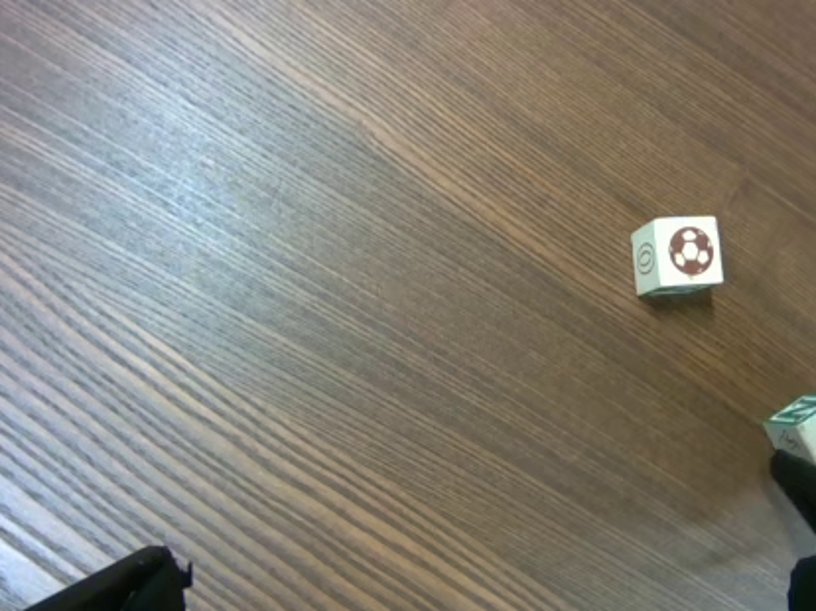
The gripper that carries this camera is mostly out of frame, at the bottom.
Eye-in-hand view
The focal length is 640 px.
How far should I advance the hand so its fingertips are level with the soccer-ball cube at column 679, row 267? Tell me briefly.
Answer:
19.6 centimetres from the fingertips.
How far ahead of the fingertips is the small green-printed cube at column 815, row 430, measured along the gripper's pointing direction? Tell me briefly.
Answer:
That'd be 17.1 centimetres.
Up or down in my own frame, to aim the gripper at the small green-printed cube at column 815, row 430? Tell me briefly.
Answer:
It's down.
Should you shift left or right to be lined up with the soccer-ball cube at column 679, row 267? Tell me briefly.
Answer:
Looks like right.
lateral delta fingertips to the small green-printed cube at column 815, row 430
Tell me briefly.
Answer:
14.2 centimetres to the right, more or less.
